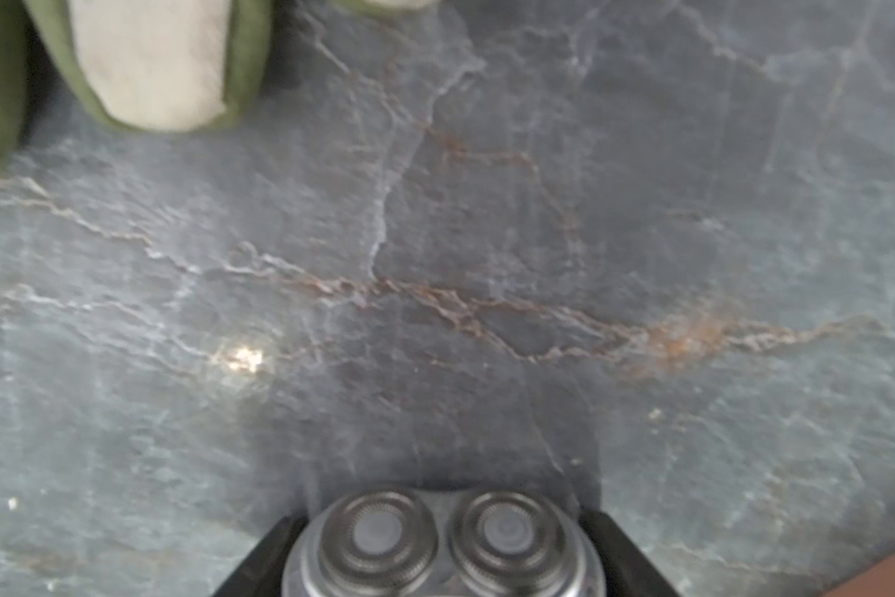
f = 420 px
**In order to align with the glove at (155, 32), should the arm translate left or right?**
left

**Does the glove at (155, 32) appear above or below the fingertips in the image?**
above

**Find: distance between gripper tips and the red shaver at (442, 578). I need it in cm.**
approx. 2.7 centimetres

